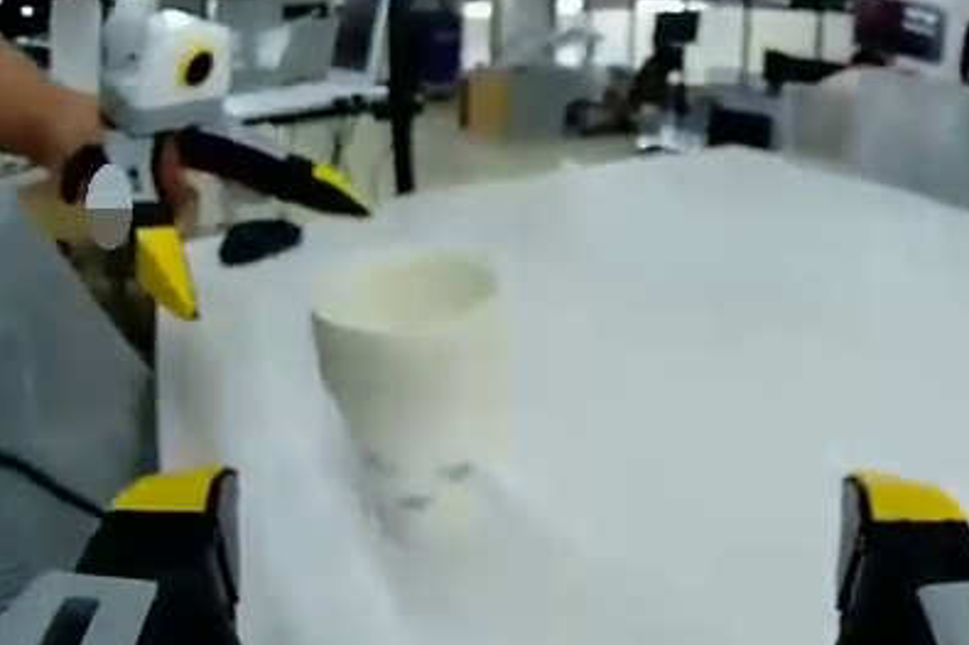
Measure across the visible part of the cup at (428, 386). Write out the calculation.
Real span ≈ 9.3 cm
Edges: (386, 264), (463, 485)
Apparent span = sqrt((463 - 386)^2 + (485 - 264)^2) = 234 px
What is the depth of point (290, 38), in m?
5.530
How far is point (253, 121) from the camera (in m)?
0.553
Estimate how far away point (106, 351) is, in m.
0.251
